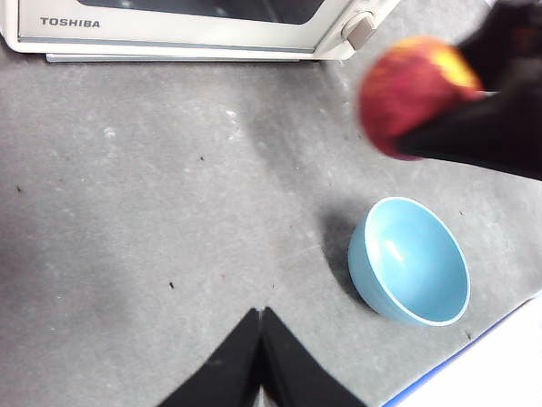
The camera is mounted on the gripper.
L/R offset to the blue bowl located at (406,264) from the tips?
Right by 14.9 centimeters
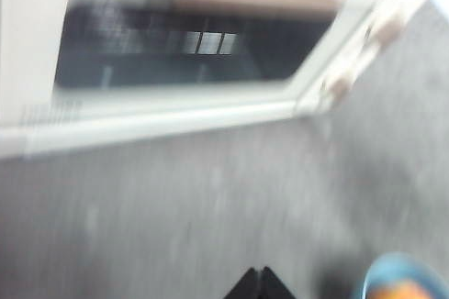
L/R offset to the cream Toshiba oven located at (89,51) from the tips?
Left by 11.1 centimeters
